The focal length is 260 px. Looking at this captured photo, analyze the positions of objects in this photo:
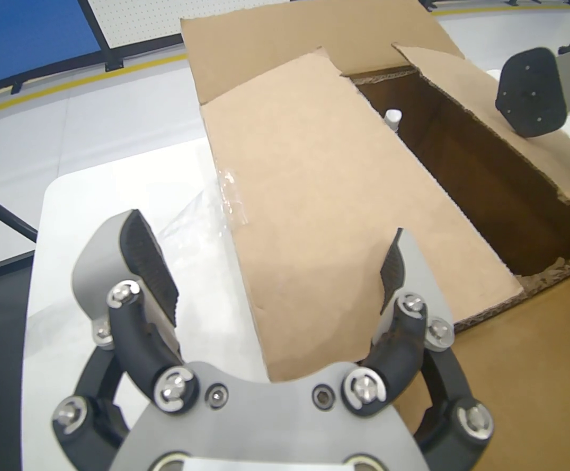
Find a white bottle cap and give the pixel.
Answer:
(393, 118)

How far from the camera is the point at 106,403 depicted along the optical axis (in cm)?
7.1

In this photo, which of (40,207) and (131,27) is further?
(131,27)

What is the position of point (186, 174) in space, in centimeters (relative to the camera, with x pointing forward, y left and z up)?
(38.7, 15.6, 9.6)

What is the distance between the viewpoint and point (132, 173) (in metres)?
0.387

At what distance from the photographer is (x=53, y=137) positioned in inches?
53.24

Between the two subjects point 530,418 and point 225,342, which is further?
point 225,342

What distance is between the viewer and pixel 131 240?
8.8cm

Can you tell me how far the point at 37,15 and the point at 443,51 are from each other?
2.370 m

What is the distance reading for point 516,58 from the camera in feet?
0.508

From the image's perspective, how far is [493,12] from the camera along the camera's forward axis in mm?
2517

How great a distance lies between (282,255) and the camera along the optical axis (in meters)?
0.148

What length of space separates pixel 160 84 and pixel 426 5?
2.775 m

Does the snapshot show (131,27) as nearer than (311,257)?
No

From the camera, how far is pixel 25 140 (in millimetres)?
1336

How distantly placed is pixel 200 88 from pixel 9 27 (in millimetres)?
2317

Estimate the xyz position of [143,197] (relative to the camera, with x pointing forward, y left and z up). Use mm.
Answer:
(364, 213, 57)

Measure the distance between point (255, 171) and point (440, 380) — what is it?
150 millimetres
